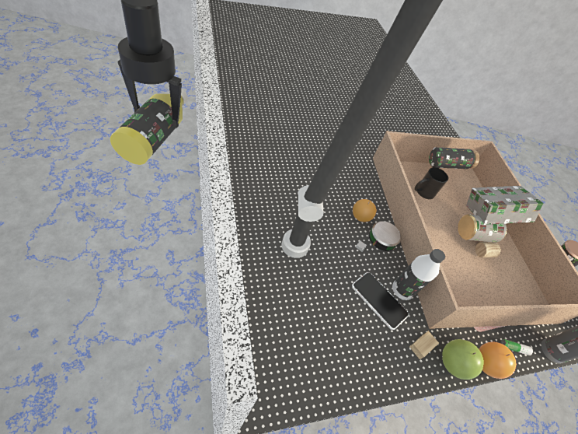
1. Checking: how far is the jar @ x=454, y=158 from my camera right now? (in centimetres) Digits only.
104.1
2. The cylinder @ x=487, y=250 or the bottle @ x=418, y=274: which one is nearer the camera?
bottle
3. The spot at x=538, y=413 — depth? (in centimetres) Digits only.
168.9
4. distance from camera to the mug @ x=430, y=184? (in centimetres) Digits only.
106.1
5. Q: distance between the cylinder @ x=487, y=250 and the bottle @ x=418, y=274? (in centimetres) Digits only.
32.8
